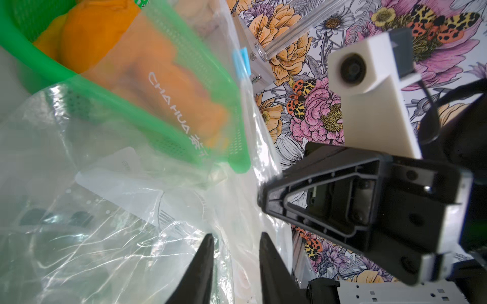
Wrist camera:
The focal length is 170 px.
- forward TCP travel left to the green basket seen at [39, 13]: 170 millimetres
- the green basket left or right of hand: Left
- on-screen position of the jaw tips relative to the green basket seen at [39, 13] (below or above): Below
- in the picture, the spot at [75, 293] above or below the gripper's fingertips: Below
